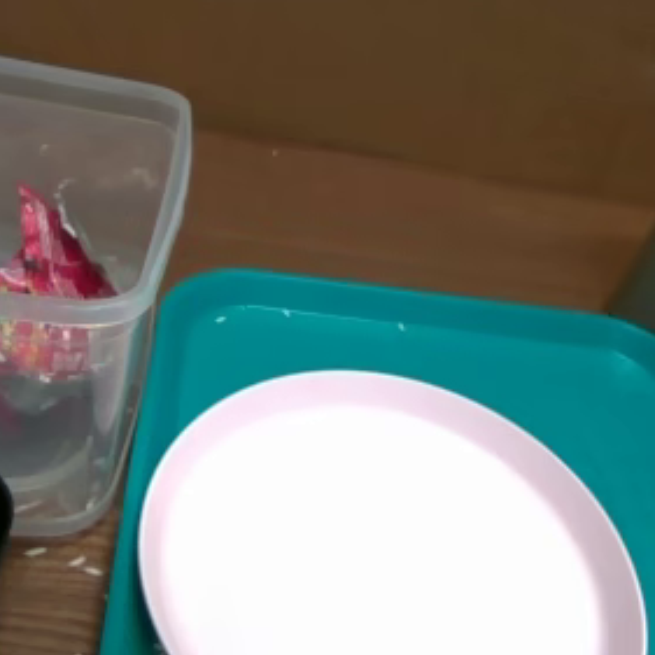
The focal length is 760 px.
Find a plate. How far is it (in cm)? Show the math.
Location: (390, 579)
Endpoints: (141, 561), (630, 561)
Size in the image = 630 - 141 = 489 px
Physical size: about 18.4 cm
Distance from the camera = focal length * physical size / size in the image = 760 * 18.4 / 489 = 28.6 cm
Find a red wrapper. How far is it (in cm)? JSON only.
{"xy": [17, 353], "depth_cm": 22.8}
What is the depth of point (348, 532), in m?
0.298
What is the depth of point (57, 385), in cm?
23.6
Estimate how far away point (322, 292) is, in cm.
41.9
